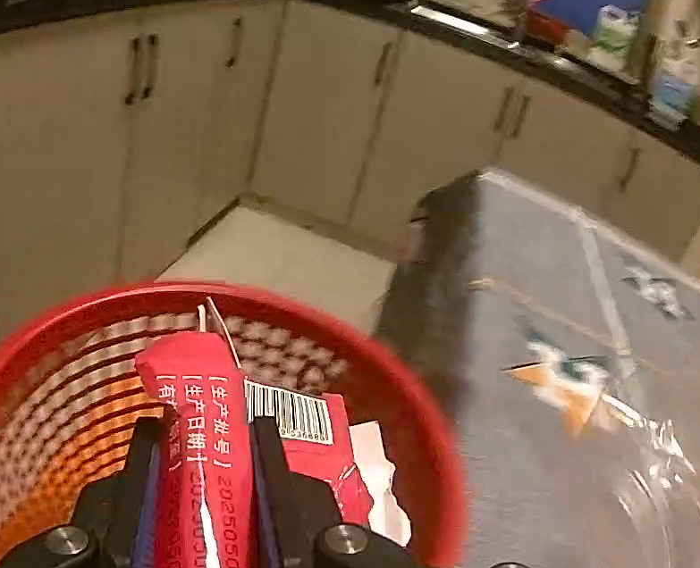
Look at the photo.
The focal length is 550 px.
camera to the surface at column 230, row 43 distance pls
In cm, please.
123.3cm
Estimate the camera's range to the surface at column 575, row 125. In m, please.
1.470m
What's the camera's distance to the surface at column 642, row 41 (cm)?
172.9cm
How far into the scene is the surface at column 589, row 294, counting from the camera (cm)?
44.5cm
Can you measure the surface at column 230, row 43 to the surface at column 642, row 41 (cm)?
154.6cm
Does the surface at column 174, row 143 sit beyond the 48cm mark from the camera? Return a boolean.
True
